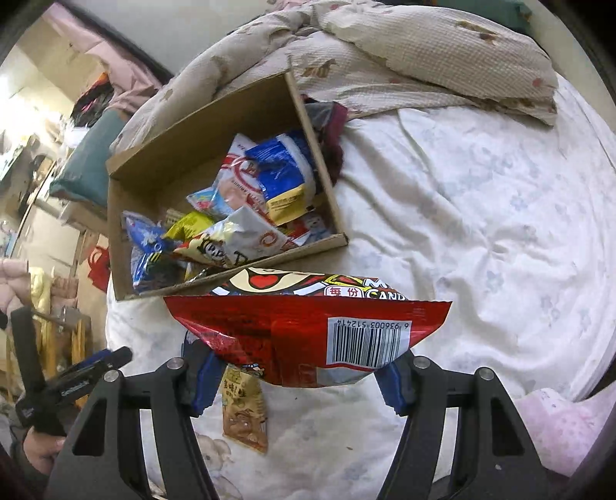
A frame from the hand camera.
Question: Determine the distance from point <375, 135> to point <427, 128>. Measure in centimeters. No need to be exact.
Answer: approximately 8 cm

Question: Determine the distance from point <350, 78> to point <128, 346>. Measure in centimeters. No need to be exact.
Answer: approximately 63 cm

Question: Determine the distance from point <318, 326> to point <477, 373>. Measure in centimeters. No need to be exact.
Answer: approximately 6 cm

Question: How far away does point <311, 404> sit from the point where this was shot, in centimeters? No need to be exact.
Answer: approximately 20 cm

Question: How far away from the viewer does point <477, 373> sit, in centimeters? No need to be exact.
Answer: approximately 6 cm

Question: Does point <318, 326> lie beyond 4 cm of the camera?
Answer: yes

